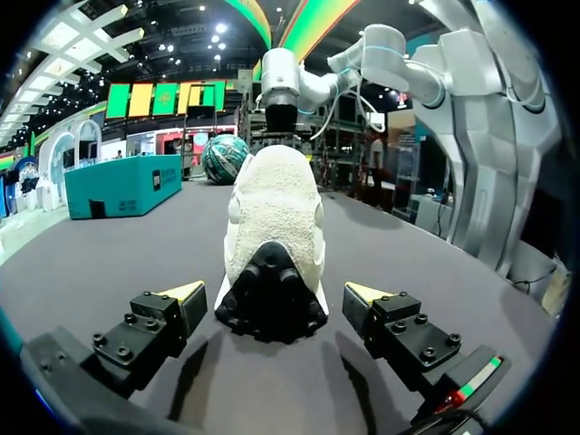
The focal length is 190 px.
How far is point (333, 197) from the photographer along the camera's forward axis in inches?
25.19

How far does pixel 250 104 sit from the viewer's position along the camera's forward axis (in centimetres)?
206.5

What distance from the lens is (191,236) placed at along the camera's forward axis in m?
0.284

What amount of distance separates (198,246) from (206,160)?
0.611 m

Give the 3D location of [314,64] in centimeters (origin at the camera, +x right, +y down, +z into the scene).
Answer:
(78.9, -386.6, 370.1)

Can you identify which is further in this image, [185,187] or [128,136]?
[128,136]

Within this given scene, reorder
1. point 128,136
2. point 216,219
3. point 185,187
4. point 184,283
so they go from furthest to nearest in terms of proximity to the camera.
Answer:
point 128,136 > point 185,187 > point 216,219 > point 184,283

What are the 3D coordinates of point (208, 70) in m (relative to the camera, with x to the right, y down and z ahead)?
(-2.110, -4.133, 3.924)

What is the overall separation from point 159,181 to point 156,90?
5.667m

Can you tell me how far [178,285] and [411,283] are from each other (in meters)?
0.257

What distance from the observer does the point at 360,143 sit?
2.665m

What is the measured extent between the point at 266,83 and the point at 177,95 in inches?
214.16

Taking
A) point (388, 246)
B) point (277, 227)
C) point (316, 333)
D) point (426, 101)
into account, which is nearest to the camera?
point (277, 227)

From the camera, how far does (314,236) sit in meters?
0.108

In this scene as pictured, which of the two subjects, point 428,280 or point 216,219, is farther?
point 216,219

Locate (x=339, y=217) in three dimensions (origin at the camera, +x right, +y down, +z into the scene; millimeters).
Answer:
(122, 2, 411)

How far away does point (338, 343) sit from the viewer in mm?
114

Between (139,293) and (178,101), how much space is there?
5695mm

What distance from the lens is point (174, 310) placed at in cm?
6.4

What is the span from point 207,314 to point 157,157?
1.563 feet

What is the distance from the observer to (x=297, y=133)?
39.1 cm

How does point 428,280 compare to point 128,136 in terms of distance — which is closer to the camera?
point 428,280

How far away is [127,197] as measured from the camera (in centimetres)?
33.5
